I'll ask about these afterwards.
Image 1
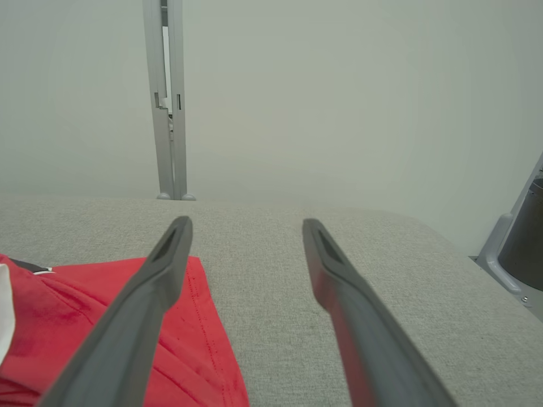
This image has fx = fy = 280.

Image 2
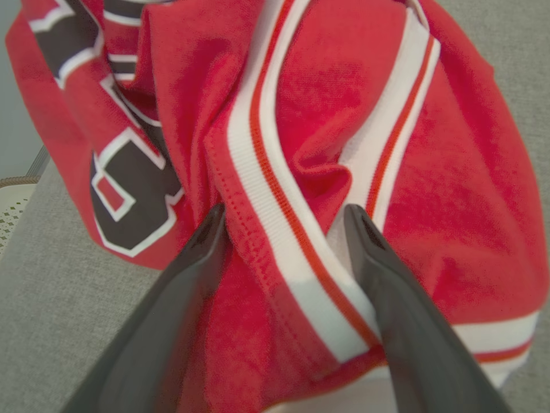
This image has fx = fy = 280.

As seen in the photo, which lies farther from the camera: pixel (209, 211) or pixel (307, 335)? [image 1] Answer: pixel (209, 211)
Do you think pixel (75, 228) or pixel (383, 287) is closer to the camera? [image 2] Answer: pixel (383, 287)
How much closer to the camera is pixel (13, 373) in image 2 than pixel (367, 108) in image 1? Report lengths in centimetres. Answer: 58.5 cm
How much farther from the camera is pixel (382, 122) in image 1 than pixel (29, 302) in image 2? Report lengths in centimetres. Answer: 59.7 cm
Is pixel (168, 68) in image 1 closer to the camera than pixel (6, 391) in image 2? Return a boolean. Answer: false
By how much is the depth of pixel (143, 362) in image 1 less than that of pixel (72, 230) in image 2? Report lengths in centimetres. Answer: 8.0 cm
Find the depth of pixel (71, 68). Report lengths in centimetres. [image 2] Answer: approx. 9.5 cm
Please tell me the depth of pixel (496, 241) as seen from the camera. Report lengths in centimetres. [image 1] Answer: approx. 95.0 cm
